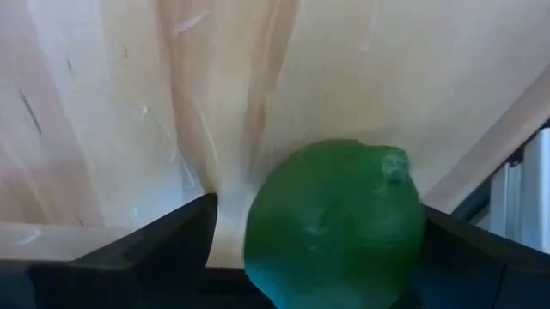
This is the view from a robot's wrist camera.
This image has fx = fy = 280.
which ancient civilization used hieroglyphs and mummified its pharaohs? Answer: that was ancient egypt.
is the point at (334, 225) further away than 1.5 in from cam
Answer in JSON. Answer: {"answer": true}
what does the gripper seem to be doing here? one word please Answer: grasping
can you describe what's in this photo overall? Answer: a rounded, shiny green object sits at the bottom of the view, between dark parts that look like a gripper's fingers. behind it is a pale wooden surface with visible grain and some scratches, and there's a bit of silvery-grey something at the right edge. the picture is fairly blurry.
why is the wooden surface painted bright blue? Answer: it isn't blue, it's pale wood
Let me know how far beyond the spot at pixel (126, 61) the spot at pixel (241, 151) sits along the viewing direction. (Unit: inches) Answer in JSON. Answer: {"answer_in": 1}
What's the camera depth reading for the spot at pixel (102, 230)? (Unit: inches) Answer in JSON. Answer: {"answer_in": 4}
